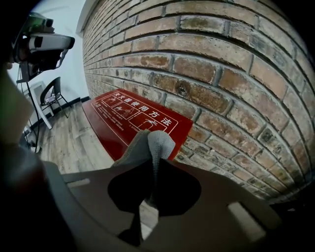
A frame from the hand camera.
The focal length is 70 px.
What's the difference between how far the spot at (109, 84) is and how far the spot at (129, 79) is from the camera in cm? Depth difference is 13.3 centimetres.
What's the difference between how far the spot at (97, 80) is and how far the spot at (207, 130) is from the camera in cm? Depth difference is 34.8 centimetres.
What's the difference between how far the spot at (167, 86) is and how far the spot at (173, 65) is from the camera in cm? Depth difference is 4.4 centimetres.
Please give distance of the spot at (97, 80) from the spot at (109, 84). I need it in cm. Straight line: 32.2 centimetres.
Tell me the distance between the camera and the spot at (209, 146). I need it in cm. 21.5 centimetres.
